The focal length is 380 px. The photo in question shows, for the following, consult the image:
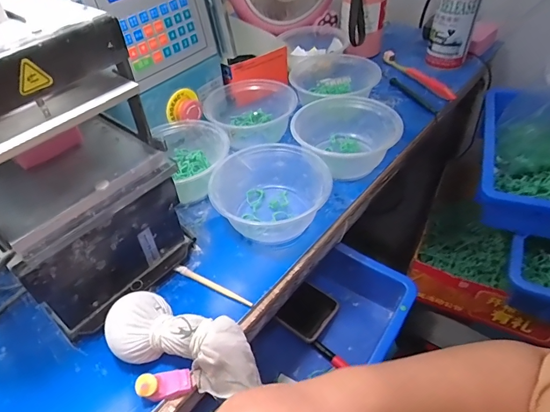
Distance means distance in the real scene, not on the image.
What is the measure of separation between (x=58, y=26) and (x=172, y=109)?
0.295m

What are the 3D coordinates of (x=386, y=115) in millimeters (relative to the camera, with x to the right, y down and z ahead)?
(144, -118, 513)

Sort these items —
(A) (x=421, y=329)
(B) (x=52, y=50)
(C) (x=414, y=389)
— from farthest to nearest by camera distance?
(A) (x=421, y=329) > (C) (x=414, y=389) > (B) (x=52, y=50)

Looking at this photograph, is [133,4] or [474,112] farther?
[474,112]

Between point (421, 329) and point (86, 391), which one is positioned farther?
point (421, 329)

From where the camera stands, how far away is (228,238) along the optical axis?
449mm

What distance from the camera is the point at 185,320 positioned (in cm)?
33.0

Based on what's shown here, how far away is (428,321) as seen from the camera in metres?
0.528

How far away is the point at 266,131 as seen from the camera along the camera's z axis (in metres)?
0.576

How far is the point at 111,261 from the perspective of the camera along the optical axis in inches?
14.07

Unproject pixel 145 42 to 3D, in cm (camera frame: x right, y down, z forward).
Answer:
(-16.3, -20.5, 46.7)

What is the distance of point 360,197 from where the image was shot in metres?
0.496

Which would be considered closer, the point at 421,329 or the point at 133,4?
the point at 133,4

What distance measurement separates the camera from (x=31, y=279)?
294 millimetres

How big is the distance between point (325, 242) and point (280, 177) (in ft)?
0.326

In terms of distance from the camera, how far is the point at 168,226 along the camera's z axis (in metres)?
0.401

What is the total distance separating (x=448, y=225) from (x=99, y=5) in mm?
705

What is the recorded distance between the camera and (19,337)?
370 mm

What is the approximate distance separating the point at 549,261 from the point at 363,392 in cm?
47.7

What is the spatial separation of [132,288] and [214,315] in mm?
92

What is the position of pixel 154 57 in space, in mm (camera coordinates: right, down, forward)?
(-156, -192, 484)

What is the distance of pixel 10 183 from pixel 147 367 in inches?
7.93

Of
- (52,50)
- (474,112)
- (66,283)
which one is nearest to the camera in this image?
(52,50)
